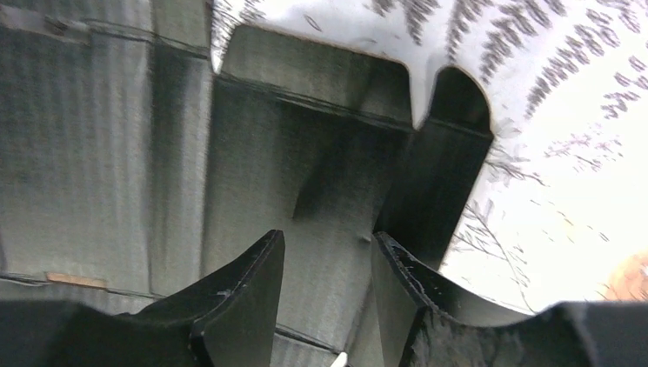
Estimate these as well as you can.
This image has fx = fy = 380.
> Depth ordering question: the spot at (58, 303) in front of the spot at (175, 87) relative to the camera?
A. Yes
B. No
A
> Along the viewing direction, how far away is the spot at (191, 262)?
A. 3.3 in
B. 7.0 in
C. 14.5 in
B
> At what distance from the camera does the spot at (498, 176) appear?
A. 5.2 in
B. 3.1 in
A
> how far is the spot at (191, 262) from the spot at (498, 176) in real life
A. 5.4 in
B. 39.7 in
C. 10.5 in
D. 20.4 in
A
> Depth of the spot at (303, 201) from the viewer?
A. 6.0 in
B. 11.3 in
A
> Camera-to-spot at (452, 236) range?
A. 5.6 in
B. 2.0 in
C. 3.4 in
A
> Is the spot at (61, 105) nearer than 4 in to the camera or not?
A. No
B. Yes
A
